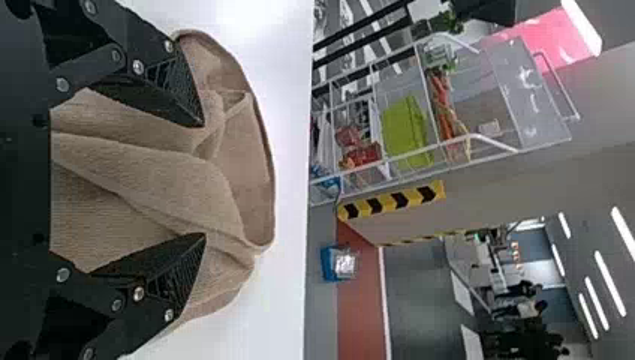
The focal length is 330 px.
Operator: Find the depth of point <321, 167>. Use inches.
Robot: 78 inches
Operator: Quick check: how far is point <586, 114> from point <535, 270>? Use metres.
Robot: 10.03 metres
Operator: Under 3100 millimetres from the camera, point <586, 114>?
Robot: yes
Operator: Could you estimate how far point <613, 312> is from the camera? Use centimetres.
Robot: 674 centimetres
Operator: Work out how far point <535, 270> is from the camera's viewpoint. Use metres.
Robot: 9.94 metres
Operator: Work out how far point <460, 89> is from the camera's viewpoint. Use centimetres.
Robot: 234 centimetres
